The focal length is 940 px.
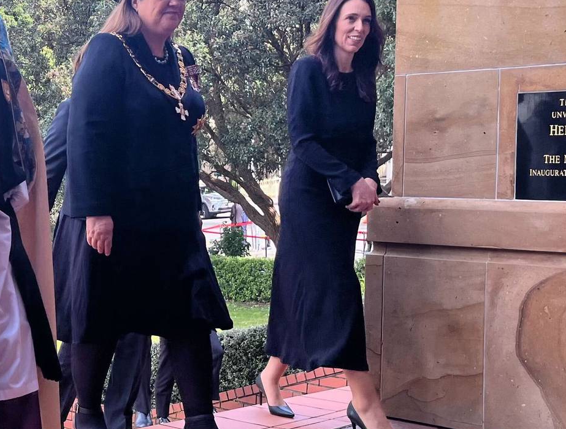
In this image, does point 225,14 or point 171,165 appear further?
point 225,14

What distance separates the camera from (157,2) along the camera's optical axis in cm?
361

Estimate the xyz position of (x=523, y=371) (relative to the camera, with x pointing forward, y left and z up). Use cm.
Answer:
(431, -109, -72)

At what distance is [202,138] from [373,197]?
39.3 ft

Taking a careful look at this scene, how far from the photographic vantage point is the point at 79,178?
11.4 feet

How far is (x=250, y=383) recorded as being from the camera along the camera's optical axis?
7.98 meters

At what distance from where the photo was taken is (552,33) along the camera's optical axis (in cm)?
424

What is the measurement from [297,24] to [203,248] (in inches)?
465

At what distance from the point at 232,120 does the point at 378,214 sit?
1145 centimetres

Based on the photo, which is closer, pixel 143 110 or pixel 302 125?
pixel 143 110

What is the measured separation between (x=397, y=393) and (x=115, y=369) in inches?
55.6

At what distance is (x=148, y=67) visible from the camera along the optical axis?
3.66 metres

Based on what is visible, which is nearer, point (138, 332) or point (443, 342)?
point (138, 332)

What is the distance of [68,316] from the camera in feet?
12.5

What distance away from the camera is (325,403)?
5.17 m

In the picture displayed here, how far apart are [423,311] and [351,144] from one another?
3.04 ft

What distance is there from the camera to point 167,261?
11.8 feet

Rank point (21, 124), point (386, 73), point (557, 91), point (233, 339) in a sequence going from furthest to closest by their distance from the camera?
point (386, 73) > point (233, 339) > point (557, 91) > point (21, 124)

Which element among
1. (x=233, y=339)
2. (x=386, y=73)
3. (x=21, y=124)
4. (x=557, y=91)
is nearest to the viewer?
(x=21, y=124)

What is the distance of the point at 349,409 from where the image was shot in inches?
169

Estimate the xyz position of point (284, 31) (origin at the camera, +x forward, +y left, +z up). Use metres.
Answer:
(15.51, -0.02, 3.04)

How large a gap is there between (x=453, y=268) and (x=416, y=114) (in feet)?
2.60

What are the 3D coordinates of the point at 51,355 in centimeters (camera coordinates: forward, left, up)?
(310, 77, -47)
